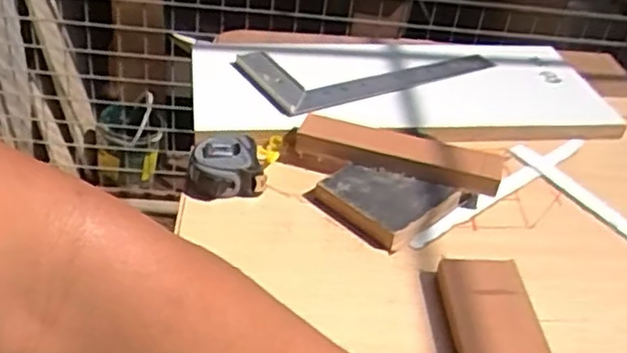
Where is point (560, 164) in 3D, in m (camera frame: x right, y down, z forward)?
(0.270, -0.013, 0.730)

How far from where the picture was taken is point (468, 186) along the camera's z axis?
25.45 inches

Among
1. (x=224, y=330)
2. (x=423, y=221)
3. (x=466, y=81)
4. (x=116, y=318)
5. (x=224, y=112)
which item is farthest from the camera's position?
(x=224, y=112)

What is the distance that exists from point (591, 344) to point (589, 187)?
22.9 centimetres

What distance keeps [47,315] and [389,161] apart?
43.1cm

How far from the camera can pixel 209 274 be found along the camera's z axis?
329 millimetres

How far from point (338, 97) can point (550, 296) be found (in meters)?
0.34

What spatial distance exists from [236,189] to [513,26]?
1013 millimetres

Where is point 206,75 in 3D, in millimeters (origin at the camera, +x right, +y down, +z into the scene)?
(-149, -140, 928)

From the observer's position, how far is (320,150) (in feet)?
2.24

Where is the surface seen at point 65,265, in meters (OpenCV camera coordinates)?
(-0.104, 0.037, 0.280)

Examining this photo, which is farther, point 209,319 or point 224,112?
point 224,112

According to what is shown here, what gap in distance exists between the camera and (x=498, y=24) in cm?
143.8

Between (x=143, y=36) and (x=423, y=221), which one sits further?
(x=143, y=36)

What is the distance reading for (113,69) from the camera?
5.274 feet

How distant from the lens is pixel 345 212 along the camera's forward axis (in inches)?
24.78

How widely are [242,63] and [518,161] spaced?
0.35 m

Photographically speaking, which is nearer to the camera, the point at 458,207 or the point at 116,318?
the point at 116,318

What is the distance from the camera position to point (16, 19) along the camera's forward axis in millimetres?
1660

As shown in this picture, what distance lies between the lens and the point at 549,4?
137.2 cm

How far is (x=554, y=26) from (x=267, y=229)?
1.04 meters

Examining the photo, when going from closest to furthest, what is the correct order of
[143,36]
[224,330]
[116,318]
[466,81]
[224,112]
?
1. [116,318]
2. [224,330]
3. [466,81]
4. [224,112]
5. [143,36]

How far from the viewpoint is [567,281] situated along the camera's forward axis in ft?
1.92
